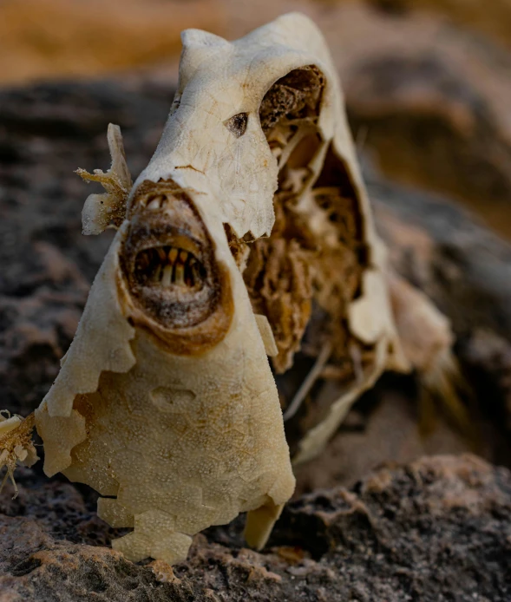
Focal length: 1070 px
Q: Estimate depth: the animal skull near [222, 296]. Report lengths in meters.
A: 0.247 meters.
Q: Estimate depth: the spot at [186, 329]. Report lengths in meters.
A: 0.244 meters.
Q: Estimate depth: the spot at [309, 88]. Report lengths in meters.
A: 0.304 meters.
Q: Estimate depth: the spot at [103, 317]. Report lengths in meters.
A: 0.245 meters.
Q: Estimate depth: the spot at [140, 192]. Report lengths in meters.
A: 0.248 meters.
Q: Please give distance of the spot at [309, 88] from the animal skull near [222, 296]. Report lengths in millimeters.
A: 85 millimeters.
